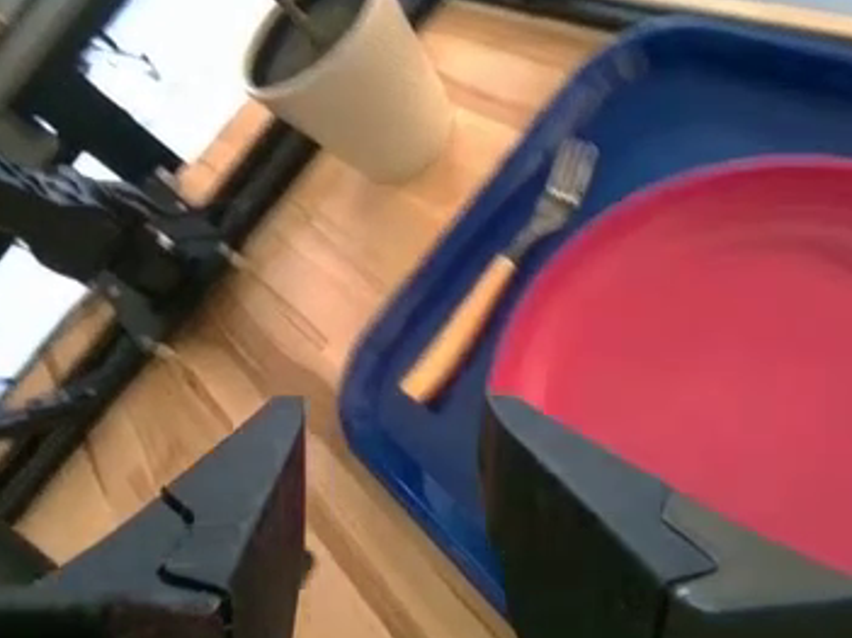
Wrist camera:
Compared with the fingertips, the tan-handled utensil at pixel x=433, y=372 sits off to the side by 5.7 centimeters to the right.
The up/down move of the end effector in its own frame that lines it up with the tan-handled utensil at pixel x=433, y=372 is 17.2 centimeters down.
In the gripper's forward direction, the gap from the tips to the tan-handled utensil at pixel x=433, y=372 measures 36.2 centimeters.
